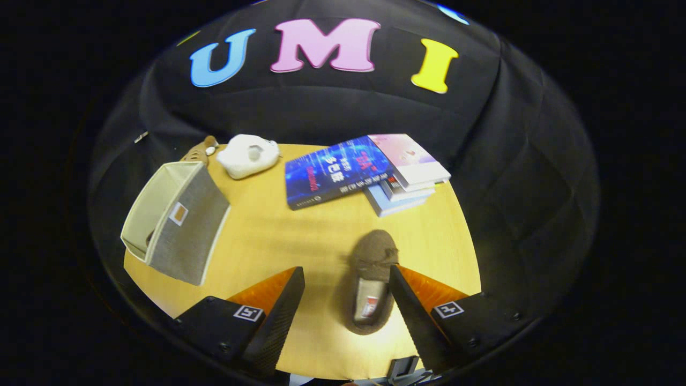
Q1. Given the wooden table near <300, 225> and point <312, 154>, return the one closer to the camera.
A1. the wooden table near <300, 225>

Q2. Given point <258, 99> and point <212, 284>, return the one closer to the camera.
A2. point <212, 284>

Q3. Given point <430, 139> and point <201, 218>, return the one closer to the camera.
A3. point <201, 218>

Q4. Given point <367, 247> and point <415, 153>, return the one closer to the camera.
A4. point <367, 247>

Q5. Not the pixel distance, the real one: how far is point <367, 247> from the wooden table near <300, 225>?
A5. approximately 0.175 metres

